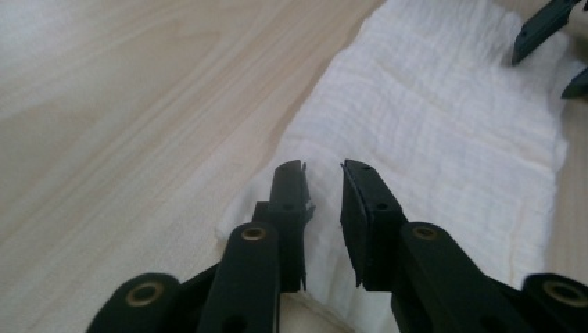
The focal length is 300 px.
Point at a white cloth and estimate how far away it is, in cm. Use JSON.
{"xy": [422, 107], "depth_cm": 17.9}
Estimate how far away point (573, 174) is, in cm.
18.9
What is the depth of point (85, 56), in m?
0.145
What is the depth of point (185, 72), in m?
0.154
